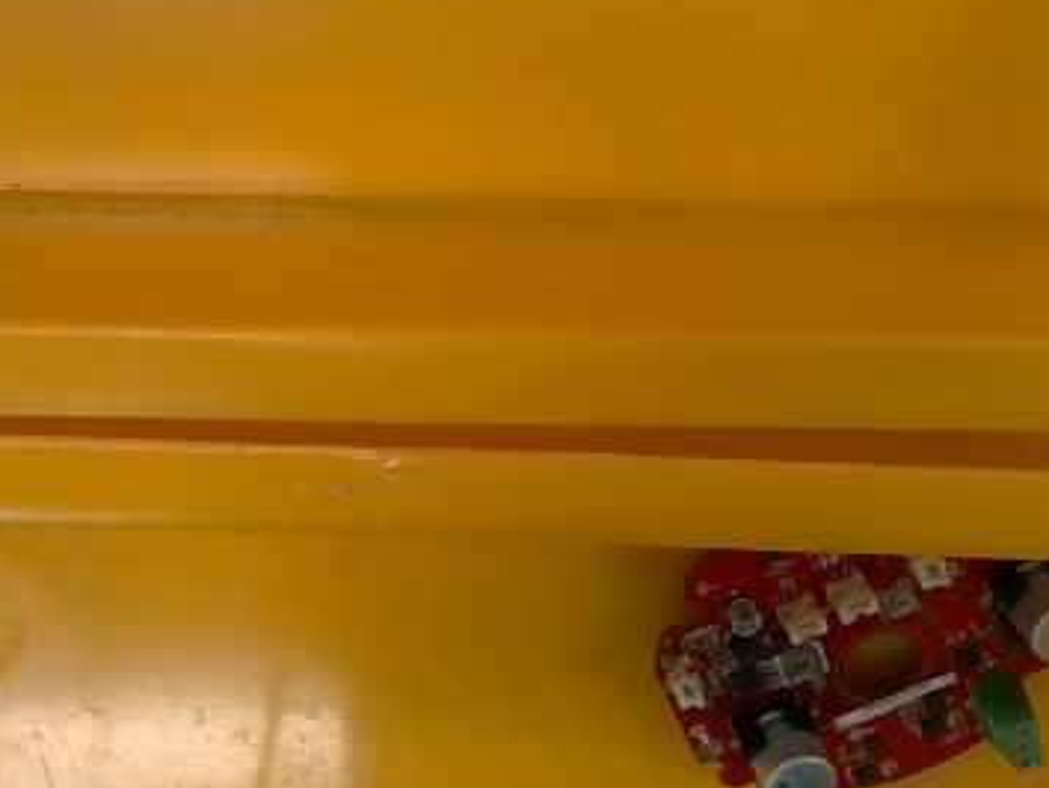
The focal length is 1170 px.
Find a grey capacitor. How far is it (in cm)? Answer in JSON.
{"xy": [789, 771], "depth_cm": 24.4}
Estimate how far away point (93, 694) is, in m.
0.27
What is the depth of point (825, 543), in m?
0.18
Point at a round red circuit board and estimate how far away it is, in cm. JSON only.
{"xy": [878, 668], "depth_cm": 25.7}
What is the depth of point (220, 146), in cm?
22.6
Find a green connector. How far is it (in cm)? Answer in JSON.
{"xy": [1003, 706], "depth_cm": 25.2}
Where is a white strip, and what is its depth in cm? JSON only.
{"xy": [854, 718], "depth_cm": 25.9}
